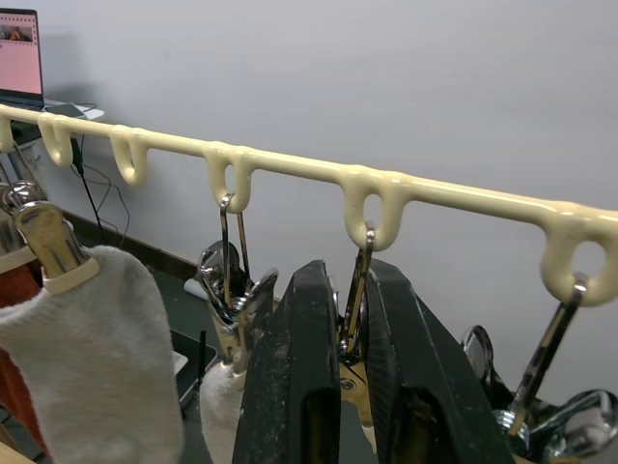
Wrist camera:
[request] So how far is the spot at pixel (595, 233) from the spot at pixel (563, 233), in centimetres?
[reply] Looks like 0.8 centimetres.
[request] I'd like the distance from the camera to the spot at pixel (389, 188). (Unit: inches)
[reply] Its depth is about 3.7 inches.
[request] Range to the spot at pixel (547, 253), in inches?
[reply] The spot at pixel (547, 253) sits about 3.3 inches away.
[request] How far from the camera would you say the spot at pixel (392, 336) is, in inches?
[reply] About 2.7 inches from the camera.
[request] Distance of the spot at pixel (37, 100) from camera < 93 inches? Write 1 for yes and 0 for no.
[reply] 1
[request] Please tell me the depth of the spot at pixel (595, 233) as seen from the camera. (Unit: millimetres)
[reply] Close to 81 millimetres.
